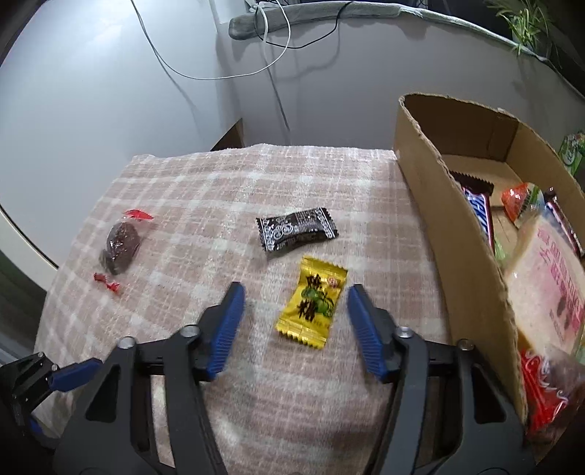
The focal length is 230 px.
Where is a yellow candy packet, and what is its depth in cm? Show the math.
Location: (305, 319)
Edges: (292, 295), (334, 309)
Span in pixels = sqrt((334 - 292)**2 + (309 - 295)**2) = 44 px
Actual span ~ 2.3 cm
Depth = focal length * actual span / span in pixels = 230 * 2.3 / 44 = 12.0 cm
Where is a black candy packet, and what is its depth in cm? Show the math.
Location: (293, 230)
Edges: (260, 236), (333, 221)
Span in pixels = sqrt((333 - 260)**2 + (236 - 221)**2) = 75 px
Actual span ~ 5.0 cm
Depth = focal length * actual span / span in pixels = 230 * 5.0 / 75 = 15.3 cm
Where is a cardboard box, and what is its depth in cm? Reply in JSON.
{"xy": [441, 134], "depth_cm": 16.5}
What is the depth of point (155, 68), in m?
0.281
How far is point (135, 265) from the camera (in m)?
0.158
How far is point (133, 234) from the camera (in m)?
0.164
